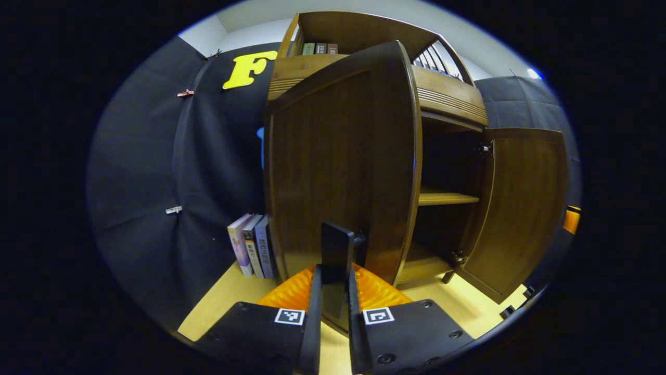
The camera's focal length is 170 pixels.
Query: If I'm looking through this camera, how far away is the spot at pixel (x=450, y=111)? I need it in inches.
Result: approximately 10.3 in
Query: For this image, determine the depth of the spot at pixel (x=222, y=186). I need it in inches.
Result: approximately 25.0 in
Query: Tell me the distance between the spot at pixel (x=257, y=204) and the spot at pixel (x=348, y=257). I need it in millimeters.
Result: approximately 661 mm
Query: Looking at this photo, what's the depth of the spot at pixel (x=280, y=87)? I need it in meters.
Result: approximately 0.262 m
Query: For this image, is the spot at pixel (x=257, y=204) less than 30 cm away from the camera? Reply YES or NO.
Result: NO
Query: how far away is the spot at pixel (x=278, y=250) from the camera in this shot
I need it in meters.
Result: approximately 0.297 m
